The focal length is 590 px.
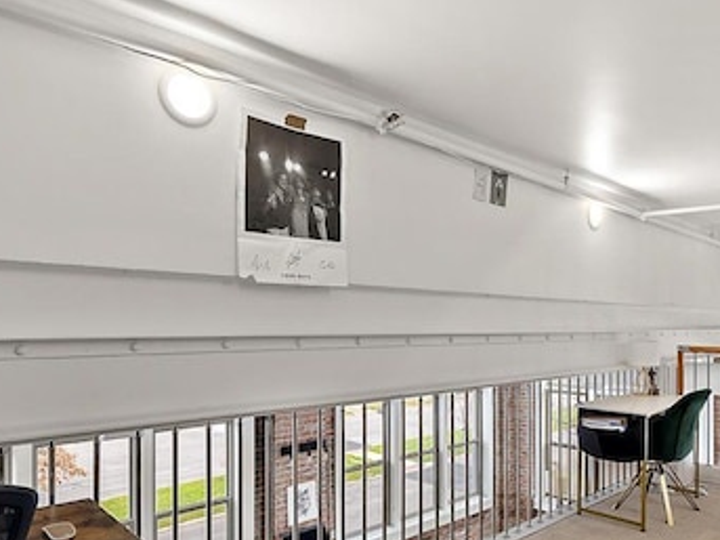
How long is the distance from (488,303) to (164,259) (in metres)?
1.97

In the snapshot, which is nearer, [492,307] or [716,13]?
[716,13]

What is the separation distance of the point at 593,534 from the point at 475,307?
1.69 m

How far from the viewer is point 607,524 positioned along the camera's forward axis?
3.69 m

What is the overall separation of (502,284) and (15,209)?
8.02ft

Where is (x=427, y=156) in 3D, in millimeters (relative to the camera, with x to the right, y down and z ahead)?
(363, -572, 3107)

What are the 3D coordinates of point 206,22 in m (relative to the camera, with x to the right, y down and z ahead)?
(-0.50, -0.84, 2.23)

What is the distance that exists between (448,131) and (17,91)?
1886 mm

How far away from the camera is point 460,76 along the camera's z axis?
8.30ft

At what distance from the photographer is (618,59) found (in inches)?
89.1

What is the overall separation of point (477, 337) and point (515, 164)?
41.0 inches

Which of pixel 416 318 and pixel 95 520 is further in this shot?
pixel 416 318

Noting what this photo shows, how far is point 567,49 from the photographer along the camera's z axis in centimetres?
221

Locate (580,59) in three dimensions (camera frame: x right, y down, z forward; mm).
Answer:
(858, -802, 2287)

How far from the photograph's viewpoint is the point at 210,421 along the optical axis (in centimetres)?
235

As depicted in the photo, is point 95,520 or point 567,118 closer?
point 95,520

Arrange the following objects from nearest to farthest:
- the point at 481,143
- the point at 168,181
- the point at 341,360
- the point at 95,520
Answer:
the point at 95,520
the point at 168,181
the point at 341,360
the point at 481,143

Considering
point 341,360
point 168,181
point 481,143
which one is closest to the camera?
point 168,181

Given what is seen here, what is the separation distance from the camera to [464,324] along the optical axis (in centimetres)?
336

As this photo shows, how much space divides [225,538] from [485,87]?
3.93 meters

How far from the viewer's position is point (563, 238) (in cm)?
398

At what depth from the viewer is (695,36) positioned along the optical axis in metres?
2.04

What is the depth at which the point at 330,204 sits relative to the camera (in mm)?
2658
